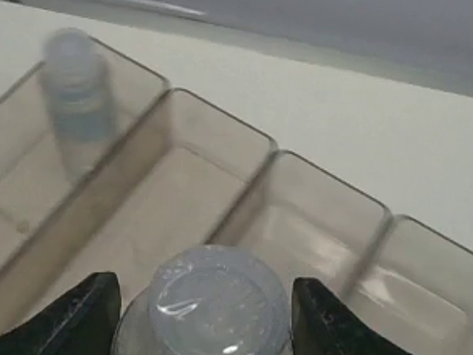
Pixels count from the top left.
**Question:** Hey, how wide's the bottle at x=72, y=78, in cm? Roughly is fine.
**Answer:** 4 cm

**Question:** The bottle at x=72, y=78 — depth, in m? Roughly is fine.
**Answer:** 0.34 m

